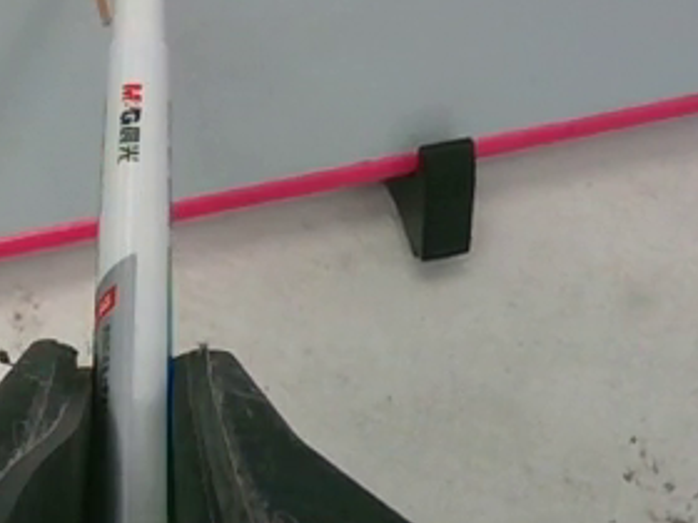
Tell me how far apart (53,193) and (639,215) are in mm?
155

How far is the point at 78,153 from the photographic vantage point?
236 millimetres

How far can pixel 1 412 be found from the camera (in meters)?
0.107

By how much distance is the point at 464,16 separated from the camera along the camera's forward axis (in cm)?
24.7

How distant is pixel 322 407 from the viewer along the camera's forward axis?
10.65 inches

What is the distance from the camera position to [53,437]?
101 mm

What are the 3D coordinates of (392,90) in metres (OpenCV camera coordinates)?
(0.009, -0.039, 0.253)

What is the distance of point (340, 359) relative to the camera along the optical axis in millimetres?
275

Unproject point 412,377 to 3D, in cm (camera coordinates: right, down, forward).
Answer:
(1.4, 2.9, 27.7)

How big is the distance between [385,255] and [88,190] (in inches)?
3.23

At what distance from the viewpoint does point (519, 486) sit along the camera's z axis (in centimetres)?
27.2

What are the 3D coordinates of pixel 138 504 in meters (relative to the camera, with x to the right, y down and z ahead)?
(-0.023, 0.026, 0.116)

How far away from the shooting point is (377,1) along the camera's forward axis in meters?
0.236

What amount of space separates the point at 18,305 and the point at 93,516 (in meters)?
0.161

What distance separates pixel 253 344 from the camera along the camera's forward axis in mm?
273

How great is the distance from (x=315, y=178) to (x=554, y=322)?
0.241 ft

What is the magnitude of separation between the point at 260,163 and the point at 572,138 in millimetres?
80

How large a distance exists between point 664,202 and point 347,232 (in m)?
0.085
